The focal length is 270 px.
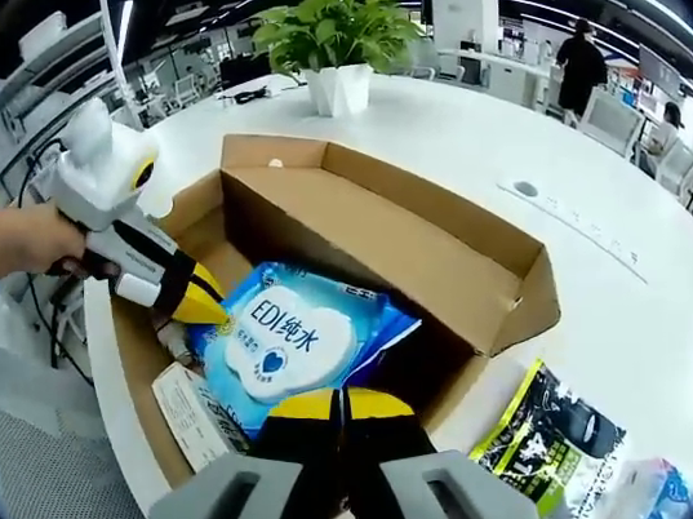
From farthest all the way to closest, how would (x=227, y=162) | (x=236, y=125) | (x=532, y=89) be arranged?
(x=532, y=89) → (x=236, y=125) → (x=227, y=162)

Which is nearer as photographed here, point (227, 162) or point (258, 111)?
point (227, 162)

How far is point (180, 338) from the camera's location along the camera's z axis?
0.200 m

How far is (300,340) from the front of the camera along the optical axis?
15.2 cm

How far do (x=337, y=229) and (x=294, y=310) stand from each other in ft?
0.201

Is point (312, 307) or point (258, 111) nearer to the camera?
point (312, 307)

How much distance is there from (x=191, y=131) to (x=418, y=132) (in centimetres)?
74.2

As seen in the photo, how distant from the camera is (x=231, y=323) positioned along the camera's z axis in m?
0.191

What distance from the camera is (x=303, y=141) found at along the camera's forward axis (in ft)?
1.085

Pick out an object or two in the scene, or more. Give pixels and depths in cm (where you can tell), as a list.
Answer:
- pack (288,338): 15.7 cm
- grey chair (36,480)
- blue packet (649,513)
- potted plant (337,29)

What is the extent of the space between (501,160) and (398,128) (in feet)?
0.712

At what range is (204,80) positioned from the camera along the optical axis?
4465 mm

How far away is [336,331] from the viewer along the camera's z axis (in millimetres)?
147

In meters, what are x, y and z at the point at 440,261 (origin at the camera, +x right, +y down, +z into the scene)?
(0.069, 0.001, 0.190)

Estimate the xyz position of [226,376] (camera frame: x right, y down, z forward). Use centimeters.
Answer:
(-8.1, 7.8, 15.8)

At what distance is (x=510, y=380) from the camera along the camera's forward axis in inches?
6.87

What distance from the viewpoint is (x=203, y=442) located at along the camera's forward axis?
0.109m

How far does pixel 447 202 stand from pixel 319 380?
0.214 meters
